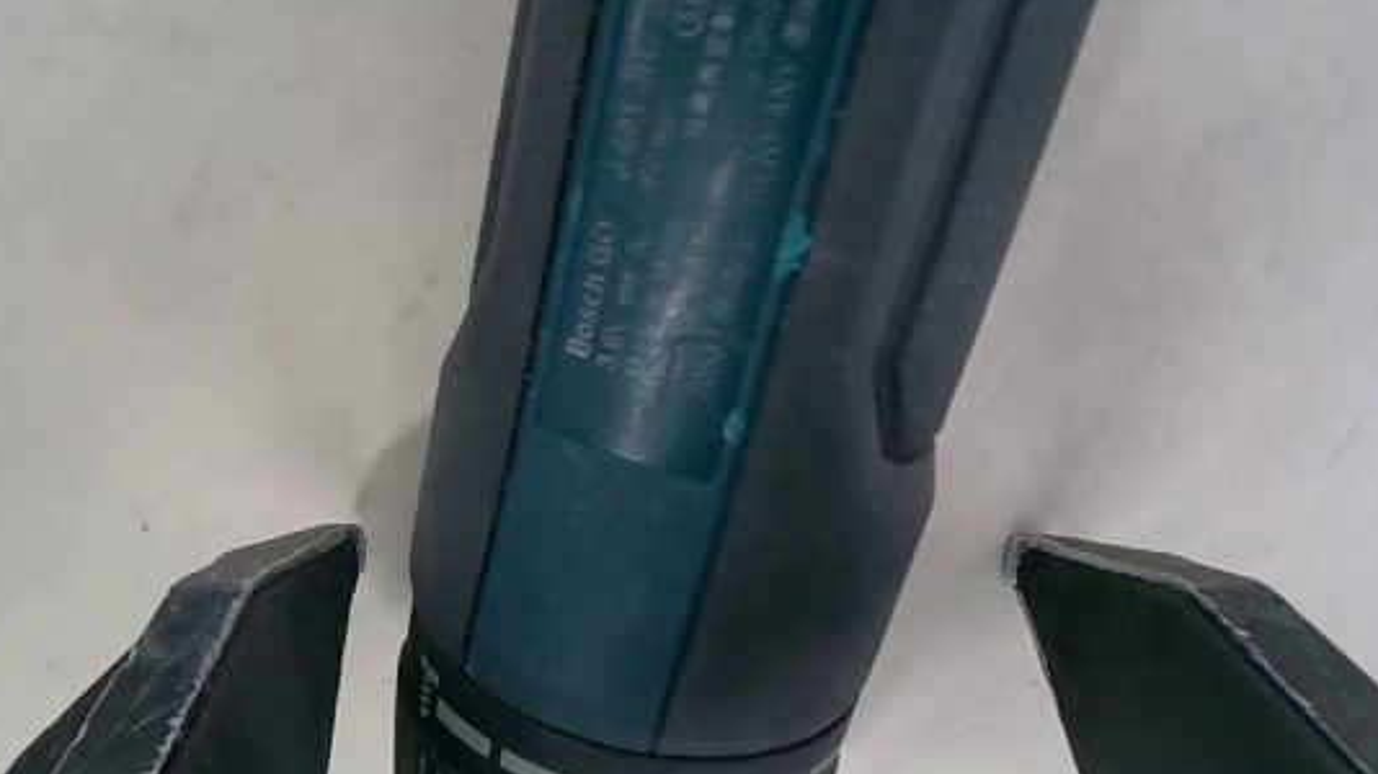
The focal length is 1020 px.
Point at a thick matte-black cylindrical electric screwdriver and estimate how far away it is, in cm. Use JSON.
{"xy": [793, 50], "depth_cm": 6.0}
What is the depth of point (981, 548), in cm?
10.0
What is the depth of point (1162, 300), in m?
0.09
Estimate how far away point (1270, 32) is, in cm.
7.9
